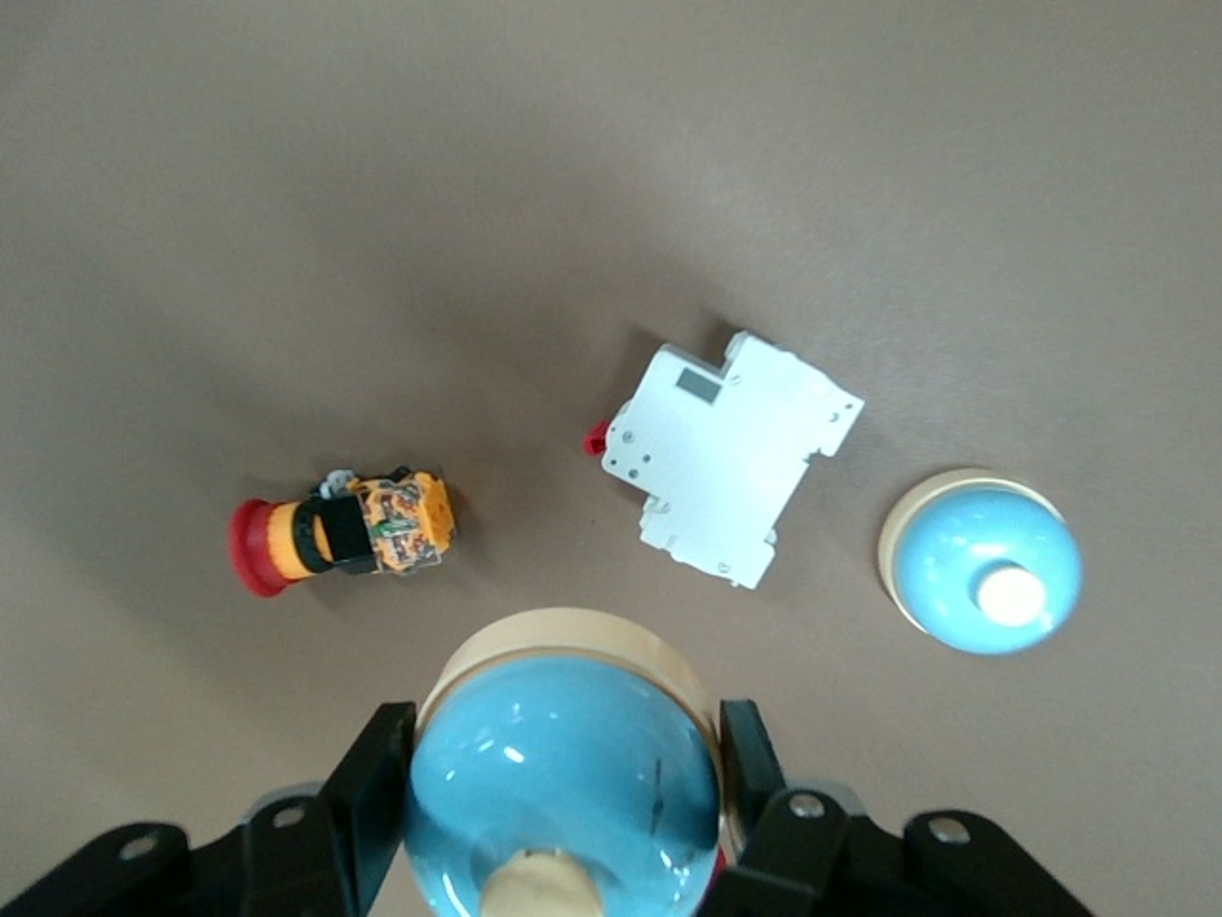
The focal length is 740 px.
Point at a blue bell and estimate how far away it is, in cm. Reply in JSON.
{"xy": [566, 772], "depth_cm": 11.7}
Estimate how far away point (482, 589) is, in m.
0.299
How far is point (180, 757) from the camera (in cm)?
33.5
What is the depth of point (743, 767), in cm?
12.6
